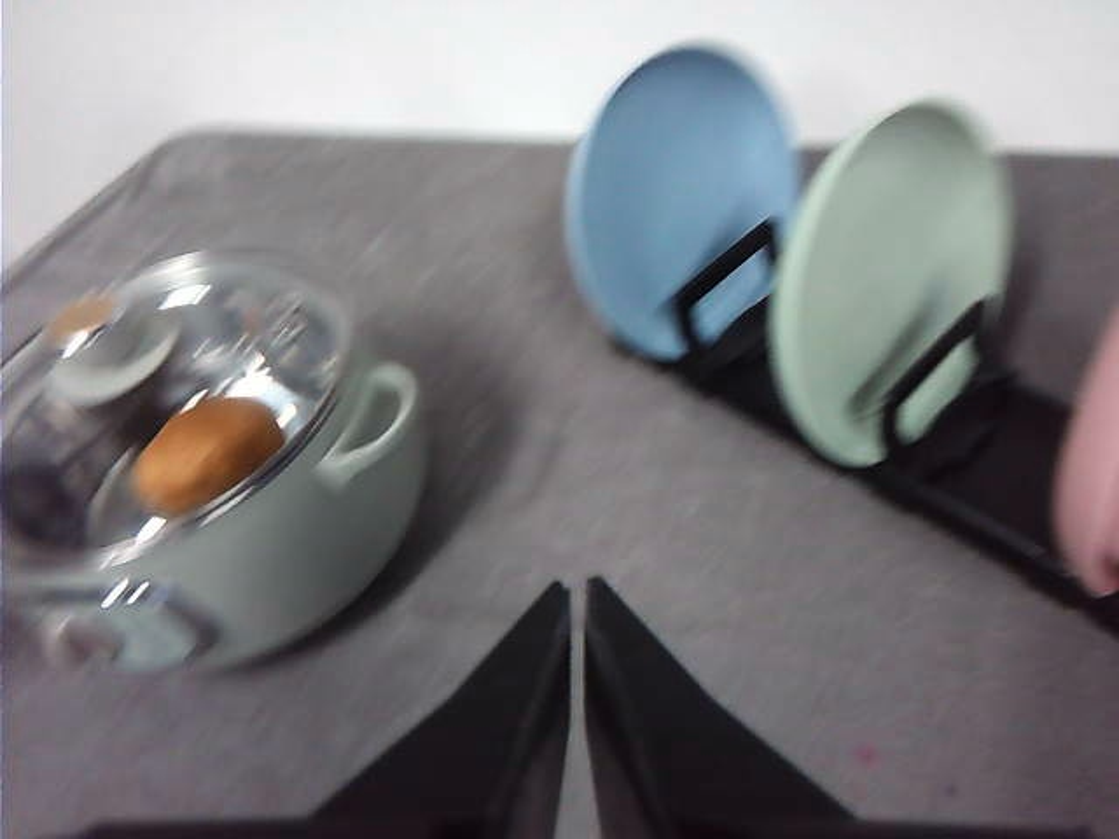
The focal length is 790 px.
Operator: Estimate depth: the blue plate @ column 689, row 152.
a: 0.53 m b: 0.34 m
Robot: a
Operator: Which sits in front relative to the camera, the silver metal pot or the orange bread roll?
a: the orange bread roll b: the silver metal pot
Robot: b
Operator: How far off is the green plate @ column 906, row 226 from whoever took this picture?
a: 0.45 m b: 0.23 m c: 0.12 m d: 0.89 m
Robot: a
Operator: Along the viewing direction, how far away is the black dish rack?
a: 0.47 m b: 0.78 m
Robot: a
